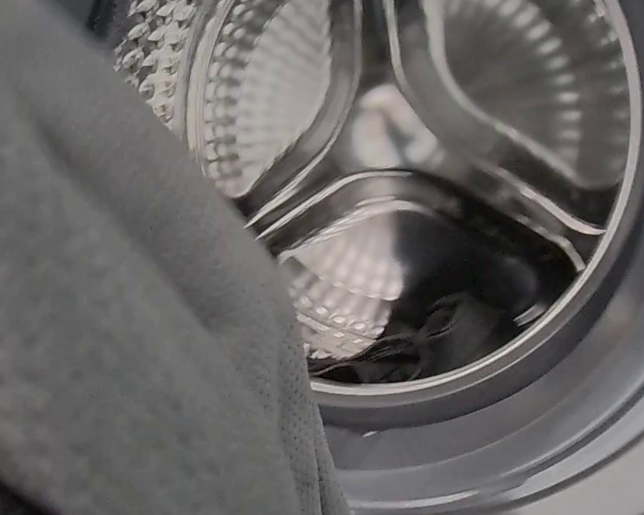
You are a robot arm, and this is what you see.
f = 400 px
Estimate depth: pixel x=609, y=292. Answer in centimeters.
Roughly 15 centimeters.
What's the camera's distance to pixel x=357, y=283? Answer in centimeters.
Roughly 47 centimeters.
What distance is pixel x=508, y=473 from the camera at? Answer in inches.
The depth is 5 inches.
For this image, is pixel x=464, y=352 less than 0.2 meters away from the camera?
No.
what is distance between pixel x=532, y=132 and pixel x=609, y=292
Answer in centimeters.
~25 centimeters
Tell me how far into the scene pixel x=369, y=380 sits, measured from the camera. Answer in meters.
Somewhere near 0.25 meters.
